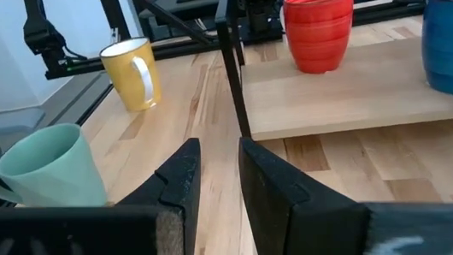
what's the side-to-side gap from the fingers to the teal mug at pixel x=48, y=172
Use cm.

15.1 centimeters left

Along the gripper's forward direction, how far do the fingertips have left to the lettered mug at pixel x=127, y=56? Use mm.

365 millimeters

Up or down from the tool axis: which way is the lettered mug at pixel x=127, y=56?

down

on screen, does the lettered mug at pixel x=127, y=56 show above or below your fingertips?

above

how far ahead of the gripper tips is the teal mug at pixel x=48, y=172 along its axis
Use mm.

127 millimeters

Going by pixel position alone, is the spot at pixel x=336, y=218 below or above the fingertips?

below

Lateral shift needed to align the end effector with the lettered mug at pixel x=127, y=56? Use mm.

123 millimeters left

